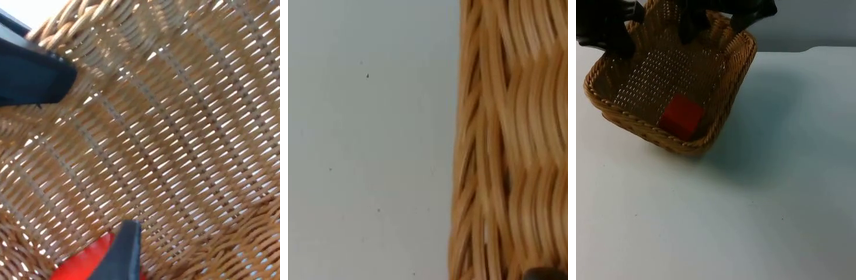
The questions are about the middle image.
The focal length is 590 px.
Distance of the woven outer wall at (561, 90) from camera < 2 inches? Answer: no
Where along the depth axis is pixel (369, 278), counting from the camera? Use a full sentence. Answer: Pixel (369, 278) lies at roughly 9.3 inches from the camera.
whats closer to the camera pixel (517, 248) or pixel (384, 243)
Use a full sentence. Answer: Comparing pixel (517, 248) with pixel (384, 243), the nearer to the camera is pixel (517, 248).
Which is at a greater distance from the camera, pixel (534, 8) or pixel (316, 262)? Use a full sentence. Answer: Depth comparison of pixel (534, 8) and pixel (316, 262): the farther is pixel (316, 262).
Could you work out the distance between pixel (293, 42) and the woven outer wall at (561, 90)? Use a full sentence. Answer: As the crow flies, pixel (293, 42) to the woven outer wall at (561, 90) is 6.2 inches.
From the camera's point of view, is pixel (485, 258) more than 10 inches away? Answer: no
